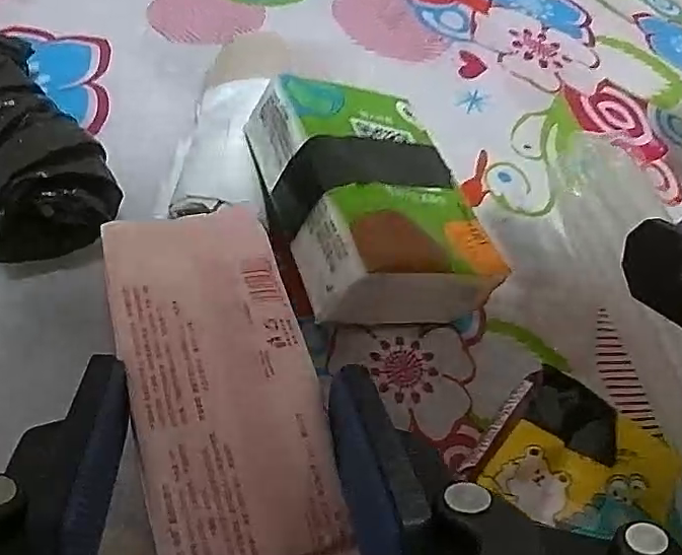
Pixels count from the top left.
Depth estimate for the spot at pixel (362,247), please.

14.6 centimetres

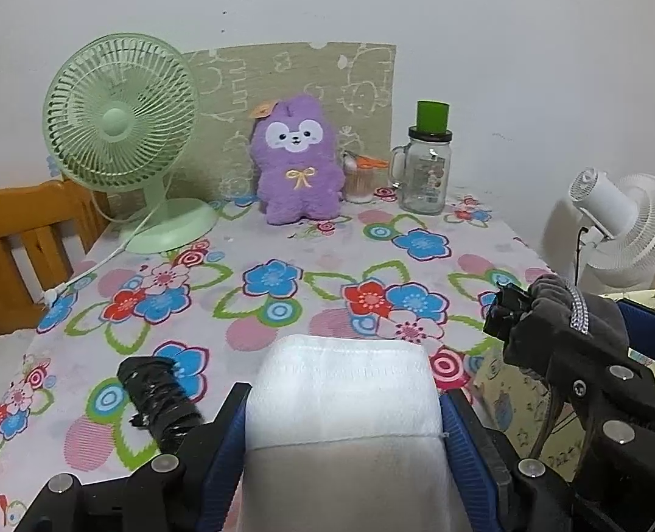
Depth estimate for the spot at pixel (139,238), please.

53.6 centimetres

